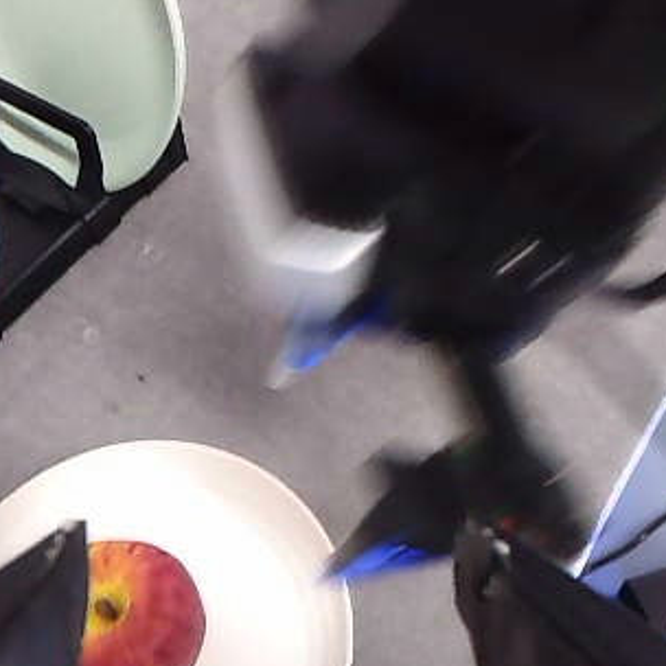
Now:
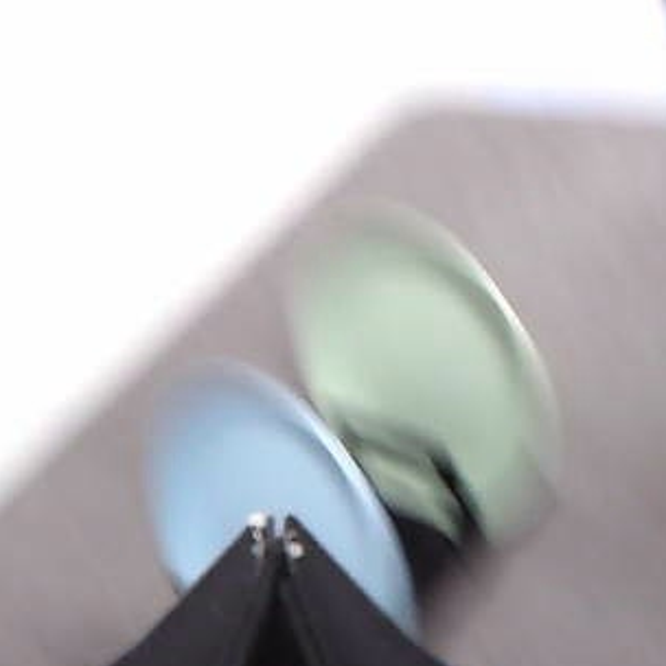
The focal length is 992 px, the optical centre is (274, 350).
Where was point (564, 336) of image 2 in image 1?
[239, 17]
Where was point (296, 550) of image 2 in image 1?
on the gripper
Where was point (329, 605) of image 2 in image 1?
on the gripper
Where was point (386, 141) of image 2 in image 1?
out of view
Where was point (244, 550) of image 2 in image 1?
on the gripper
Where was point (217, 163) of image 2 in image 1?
out of view
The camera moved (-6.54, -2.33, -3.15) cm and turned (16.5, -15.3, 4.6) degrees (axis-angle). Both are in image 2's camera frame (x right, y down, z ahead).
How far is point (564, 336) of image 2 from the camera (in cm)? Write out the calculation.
In image 1: (239, 17)
Lens distortion: small
With the camera's turn undone = (239, 17) rotated by (-16.5, 15.3, -4.6) degrees = (490, 305)
Shift in x = 490 - 564 = -74 px
Pixels from centre = 490 - 274 = 216 px
Depth = (focal length * move right - pixels from centre * move ahead) / shift = (992 * (-6.54) - 216 * (-3.15)) / (-74) = (-6487.68 - (-680.4)) / (-74) = -5807.28 / (-74) = 78.5 cm
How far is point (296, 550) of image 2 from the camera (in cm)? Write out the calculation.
In image 1: it moves with the camera, so can't triangulate
Depth ~ 12.2 cm
